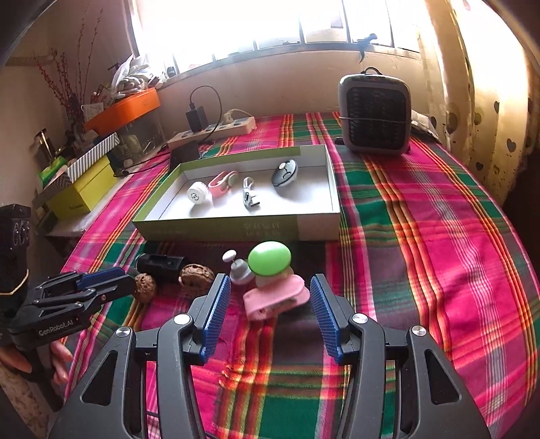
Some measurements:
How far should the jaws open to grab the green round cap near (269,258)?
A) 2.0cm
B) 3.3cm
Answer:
B
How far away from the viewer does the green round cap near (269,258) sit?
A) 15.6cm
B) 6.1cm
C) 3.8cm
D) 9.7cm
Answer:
A
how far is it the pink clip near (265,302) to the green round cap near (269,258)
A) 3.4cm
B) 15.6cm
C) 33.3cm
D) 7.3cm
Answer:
A
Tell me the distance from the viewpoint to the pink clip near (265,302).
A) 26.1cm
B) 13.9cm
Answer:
B
